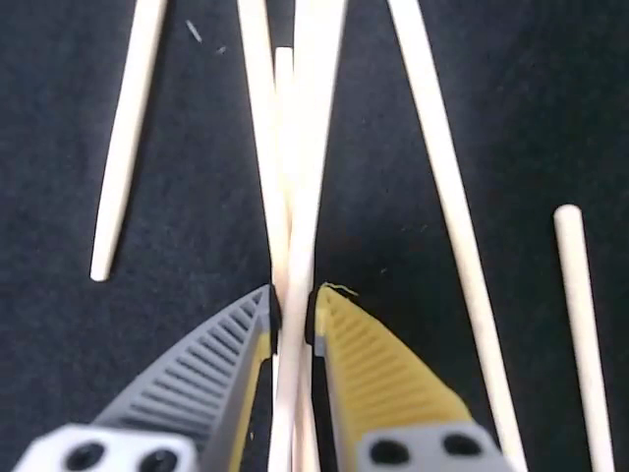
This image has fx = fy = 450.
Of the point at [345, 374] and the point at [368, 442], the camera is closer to the point at [368, 442].
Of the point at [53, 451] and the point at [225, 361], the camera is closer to the point at [53, 451].
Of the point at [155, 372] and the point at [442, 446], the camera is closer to the point at [442, 446].
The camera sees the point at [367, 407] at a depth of 8.8 centimetres.
